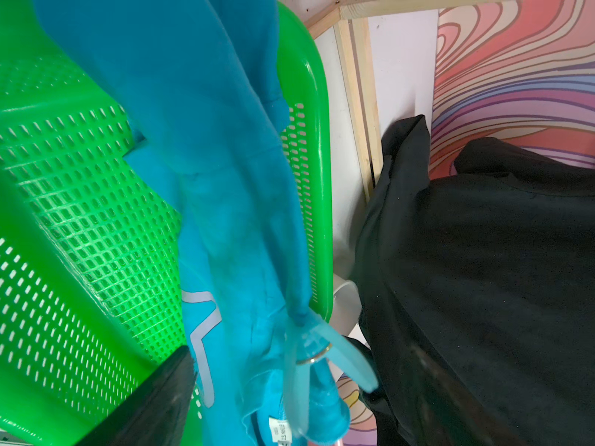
how much do we shift the wrist sideways to center the fingers on the basket near [59, 316]
In cm, please. Answer: 18.6cm left
Would the hand remain short of the basket near [59, 316] following a 3.9cm forward move along its axis? Reply YES or NO. Answer: YES
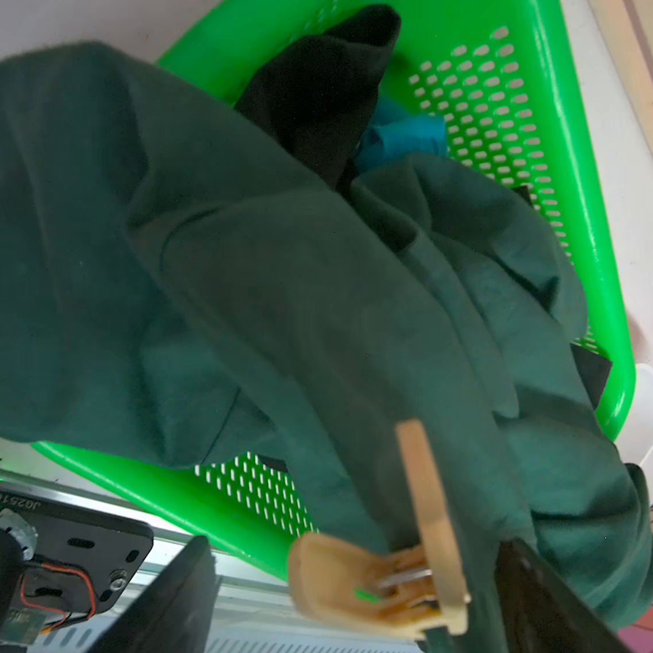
how much do we shift the wrist sideways to center the fingers on the basket near [482, 61]
In cm, please. Answer: 6.4cm right
Would the hand remain short of the basket near [482, 61] following a 11cm forward move along its axis? Reply YES or NO. Answer: YES
